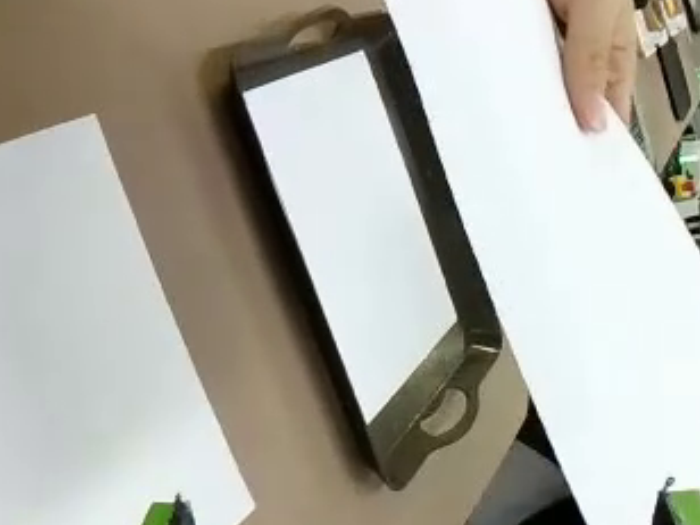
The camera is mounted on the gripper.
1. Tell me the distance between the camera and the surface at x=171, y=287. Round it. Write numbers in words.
Fifty-five centimetres
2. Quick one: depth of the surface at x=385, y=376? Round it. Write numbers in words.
Seventy-three centimetres
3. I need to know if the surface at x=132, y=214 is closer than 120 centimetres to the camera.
Yes
